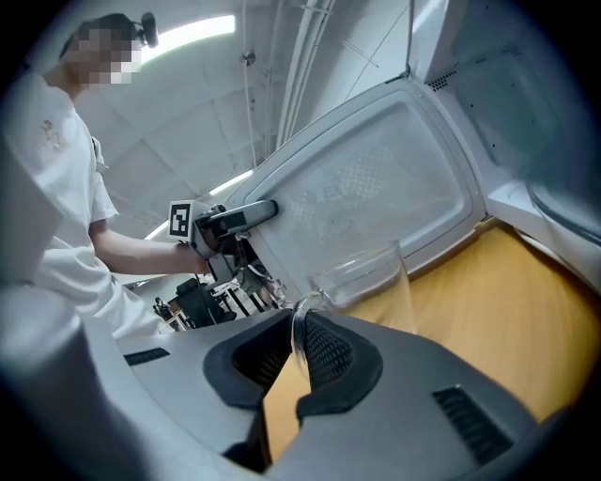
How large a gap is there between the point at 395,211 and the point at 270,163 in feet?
0.599

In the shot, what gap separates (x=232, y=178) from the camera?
3.543m

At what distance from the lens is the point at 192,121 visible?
167.9 cm

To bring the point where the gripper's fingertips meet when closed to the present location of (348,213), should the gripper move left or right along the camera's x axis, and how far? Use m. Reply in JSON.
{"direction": "right", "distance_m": 0.076}

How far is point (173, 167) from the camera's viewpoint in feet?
7.242

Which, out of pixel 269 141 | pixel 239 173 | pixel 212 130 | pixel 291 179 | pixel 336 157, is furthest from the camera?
pixel 239 173

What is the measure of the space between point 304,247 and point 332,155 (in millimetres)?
133

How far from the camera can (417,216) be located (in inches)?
6.04

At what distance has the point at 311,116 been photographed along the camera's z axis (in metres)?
2.298

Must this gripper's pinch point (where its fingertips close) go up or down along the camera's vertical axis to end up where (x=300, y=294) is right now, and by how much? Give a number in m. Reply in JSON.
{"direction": "down", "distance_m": 0.042}

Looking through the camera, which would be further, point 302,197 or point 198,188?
point 198,188

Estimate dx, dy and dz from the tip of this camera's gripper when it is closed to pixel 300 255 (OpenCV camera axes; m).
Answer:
(0.012, -0.026, 0.104)

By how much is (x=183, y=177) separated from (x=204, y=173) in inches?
20.13

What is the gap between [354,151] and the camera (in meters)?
0.159

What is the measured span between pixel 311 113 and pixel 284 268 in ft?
10.374

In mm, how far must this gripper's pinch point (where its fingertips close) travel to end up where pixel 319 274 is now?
110

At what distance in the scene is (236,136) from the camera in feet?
8.447

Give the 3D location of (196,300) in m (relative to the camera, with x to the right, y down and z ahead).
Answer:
(-1.494, 0.946, 1.772)

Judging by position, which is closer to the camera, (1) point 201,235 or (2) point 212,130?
(1) point 201,235

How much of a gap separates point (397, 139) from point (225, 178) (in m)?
4.400

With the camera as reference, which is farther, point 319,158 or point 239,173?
point 239,173

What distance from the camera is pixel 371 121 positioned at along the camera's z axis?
139 mm

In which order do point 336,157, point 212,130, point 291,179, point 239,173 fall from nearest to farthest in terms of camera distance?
point 336,157 < point 291,179 < point 212,130 < point 239,173

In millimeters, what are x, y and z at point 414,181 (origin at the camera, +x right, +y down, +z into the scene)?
(152, -71, 145)

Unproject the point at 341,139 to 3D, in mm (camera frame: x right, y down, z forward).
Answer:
(57, -125, 157)

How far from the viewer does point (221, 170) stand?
3239 millimetres

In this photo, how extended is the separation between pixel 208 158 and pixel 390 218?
3.691m
